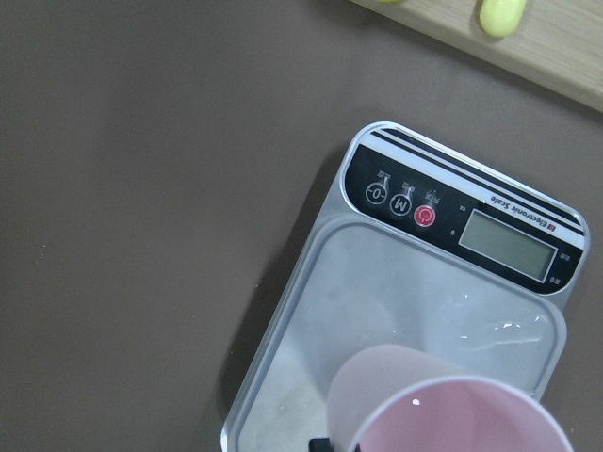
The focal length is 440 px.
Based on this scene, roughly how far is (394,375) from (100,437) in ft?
0.569

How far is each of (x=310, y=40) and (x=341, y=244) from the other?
0.393 feet

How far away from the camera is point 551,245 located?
0.798 feet

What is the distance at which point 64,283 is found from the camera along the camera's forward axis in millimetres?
244

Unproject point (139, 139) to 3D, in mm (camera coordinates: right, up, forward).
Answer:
(-90, 49, 244)

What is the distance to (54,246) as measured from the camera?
24.2 cm

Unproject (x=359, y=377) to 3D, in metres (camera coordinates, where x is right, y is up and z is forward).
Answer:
(0.026, -0.068, 0.202)

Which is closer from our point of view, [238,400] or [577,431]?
[238,400]

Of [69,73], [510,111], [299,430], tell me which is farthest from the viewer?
[510,111]

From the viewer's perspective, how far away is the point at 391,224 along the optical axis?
234mm

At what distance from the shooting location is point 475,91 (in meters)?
0.258

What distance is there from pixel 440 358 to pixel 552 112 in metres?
0.162

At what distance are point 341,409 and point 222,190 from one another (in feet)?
0.431

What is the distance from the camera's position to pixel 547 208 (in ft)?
0.795

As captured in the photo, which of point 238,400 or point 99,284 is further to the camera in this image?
point 99,284

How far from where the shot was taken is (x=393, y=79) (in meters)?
0.254

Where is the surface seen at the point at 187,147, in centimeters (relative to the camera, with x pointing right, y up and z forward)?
(-6.4, 4.6, 24.6)

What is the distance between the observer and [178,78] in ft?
0.800

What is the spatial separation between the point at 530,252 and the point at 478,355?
0.215ft

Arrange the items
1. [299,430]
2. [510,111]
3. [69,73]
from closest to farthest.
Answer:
[299,430] → [69,73] → [510,111]

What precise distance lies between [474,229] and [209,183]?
14.9 centimetres

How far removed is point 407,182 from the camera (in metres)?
0.235

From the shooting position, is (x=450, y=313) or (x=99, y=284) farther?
(x=99, y=284)
